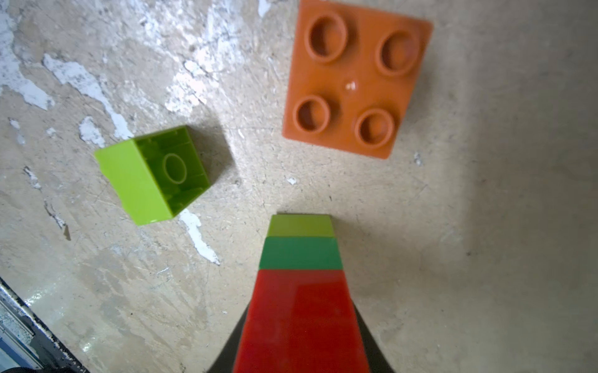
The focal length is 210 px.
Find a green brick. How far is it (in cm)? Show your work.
Pixel: (287, 253)
Edge pixels: (262, 252), (339, 253)
Apparent span = sqrt((339 - 262)**2 + (253 - 252)**2) = 77 px
Physical span ~ 3.1 cm
Distance = focal length * physical span / apparent span = 210 * 3.1 / 77 = 8.5 cm
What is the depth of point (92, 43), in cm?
9.4
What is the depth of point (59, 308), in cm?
17.4
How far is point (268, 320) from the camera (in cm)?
6.1
